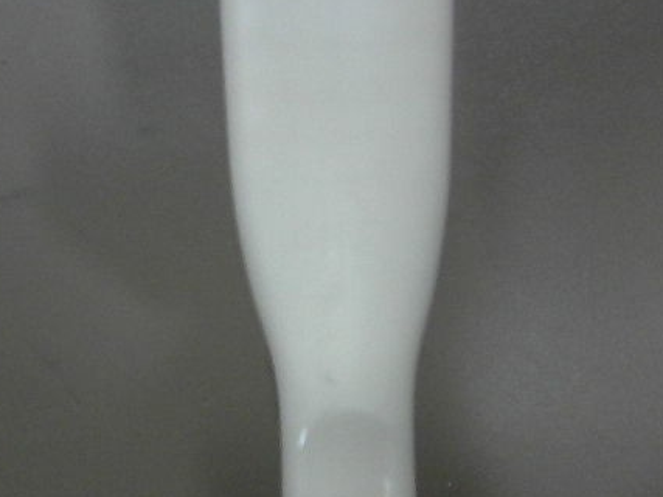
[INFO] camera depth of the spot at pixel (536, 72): 21.3 centimeters.
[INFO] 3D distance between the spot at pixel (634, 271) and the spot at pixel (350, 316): 11.8 centimeters.
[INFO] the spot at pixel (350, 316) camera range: 14.8 centimeters.
